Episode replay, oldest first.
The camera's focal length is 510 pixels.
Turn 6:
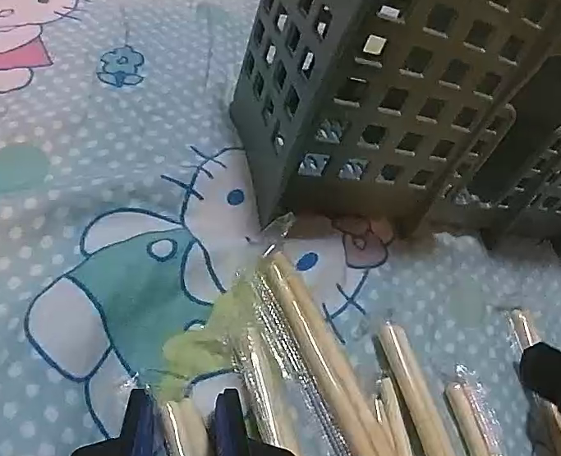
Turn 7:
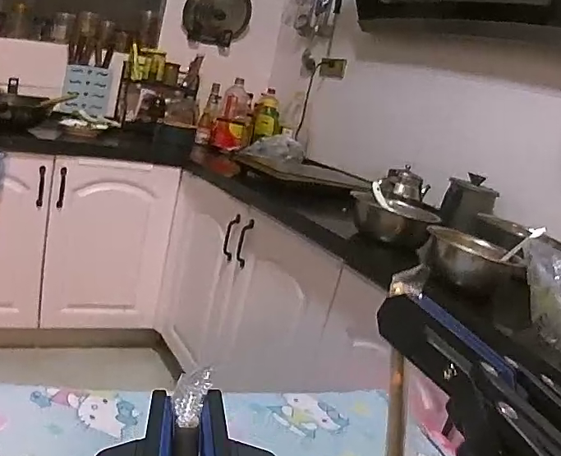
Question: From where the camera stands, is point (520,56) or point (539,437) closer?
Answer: point (539,437)

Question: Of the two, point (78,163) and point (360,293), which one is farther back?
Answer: point (78,163)

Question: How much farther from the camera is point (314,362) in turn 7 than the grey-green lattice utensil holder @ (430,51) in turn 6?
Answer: 86.7 cm

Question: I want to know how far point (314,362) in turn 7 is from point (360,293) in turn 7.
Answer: about 19.1 cm

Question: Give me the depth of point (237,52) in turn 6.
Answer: about 22.5 cm

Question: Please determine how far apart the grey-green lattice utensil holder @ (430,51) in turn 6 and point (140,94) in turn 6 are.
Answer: about 10.8 cm

